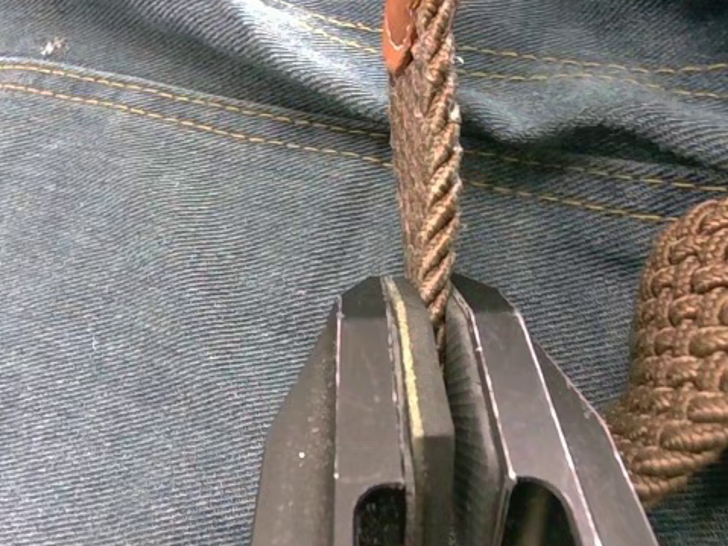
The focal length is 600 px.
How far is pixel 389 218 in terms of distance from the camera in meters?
0.11

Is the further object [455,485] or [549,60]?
[549,60]

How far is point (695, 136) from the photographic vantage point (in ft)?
0.31

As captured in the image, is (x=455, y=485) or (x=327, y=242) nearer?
(x=455, y=485)

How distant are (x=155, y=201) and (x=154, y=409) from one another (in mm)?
44

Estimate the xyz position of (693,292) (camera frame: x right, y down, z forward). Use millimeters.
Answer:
(45, 3, 79)

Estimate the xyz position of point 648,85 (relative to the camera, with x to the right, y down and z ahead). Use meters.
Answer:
(0.050, -0.033, 0.103)

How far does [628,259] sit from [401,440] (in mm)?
61

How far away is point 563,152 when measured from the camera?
0.11 meters

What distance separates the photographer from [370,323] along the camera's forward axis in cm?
7.3

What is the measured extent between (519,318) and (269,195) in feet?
0.22

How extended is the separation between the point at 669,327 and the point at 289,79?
84mm

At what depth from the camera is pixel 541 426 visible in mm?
61

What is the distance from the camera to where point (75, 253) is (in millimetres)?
128

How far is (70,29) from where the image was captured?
0.15 metres

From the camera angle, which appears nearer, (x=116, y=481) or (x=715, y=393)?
(x=715, y=393)

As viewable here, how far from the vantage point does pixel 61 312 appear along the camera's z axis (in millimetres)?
123

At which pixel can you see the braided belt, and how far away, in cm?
(426, 160), 8.1 cm
